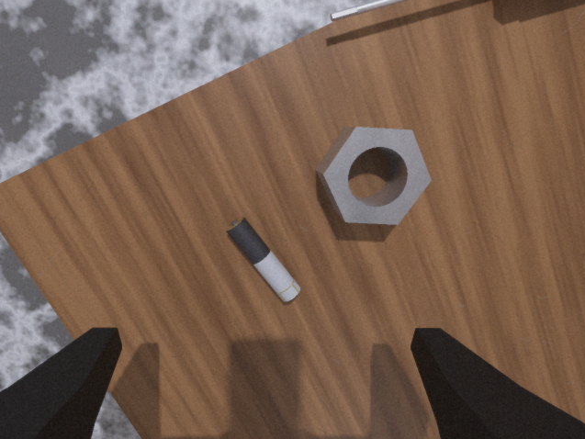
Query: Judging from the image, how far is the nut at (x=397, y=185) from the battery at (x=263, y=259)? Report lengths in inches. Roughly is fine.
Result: Best guess: 3 in.
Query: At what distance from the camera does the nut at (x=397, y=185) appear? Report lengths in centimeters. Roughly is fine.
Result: I'd say 16 cm.
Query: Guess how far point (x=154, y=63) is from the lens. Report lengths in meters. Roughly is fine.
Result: Around 0.15 m.
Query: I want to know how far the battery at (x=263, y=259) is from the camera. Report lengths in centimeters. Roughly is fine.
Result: 16 cm from the camera.
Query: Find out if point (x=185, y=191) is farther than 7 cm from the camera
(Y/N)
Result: Y
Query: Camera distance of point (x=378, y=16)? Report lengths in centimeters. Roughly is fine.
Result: Point (x=378, y=16) sits about 15 cm away.
